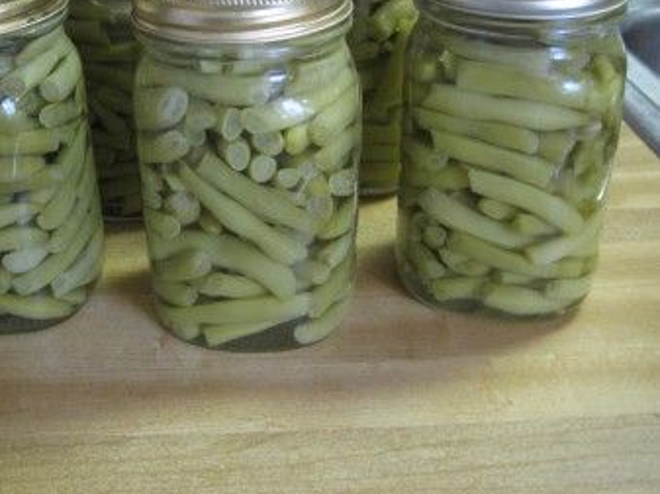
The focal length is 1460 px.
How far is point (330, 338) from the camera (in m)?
0.54
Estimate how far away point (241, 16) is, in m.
0.48
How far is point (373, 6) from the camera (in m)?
0.59
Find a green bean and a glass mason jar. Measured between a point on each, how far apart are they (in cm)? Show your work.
Green bean: at (504, 108), depth ≈ 50.9 cm
Glass mason jar: at (247, 142), depth ≈ 50.4 cm
Gap across the image ≈ 9.0 cm
Depth gap = 50.9 - 50.4 = 0.5 cm
Straight-line distance = sqrt(gap across the image^2 + depth gap^2) = sqrt(9.0^2 + 0.5^2) = 9.0 cm
